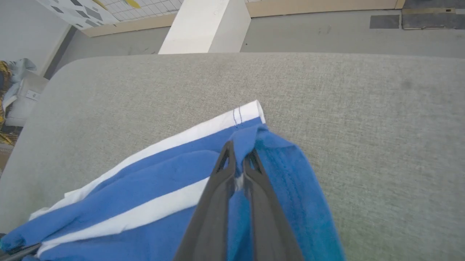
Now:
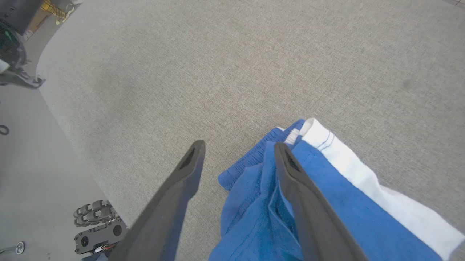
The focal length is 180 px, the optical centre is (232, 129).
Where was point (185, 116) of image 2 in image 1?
out of view
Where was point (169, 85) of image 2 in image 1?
out of view
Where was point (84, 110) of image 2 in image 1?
out of view
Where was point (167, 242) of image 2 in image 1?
on the gripper
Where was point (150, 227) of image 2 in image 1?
on the gripper
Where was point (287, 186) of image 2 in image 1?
on the gripper
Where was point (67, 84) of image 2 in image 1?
out of view
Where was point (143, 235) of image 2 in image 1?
on the gripper
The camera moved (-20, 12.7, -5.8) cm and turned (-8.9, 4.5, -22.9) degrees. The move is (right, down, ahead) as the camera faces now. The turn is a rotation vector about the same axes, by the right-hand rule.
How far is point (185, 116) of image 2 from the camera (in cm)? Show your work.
Same point in image 1: out of view, so can't triangulate
Depth by eye: about 22.1 cm
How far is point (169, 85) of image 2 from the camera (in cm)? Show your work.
Same point in image 1: out of view, so can't triangulate
Depth by eye: about 23.9 cm
